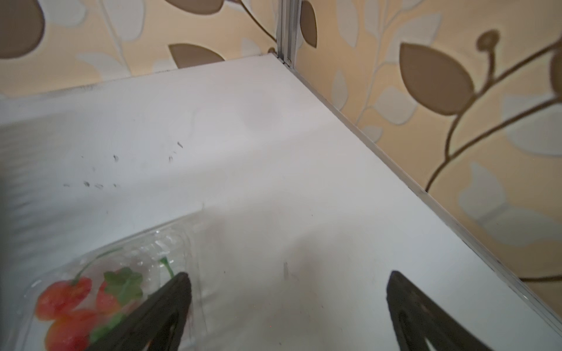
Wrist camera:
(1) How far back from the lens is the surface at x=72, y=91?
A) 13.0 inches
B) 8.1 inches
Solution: A
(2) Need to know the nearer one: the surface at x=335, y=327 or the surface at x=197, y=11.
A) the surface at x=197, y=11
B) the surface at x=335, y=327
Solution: B
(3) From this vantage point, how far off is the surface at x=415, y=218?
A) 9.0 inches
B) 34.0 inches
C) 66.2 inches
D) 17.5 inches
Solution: A
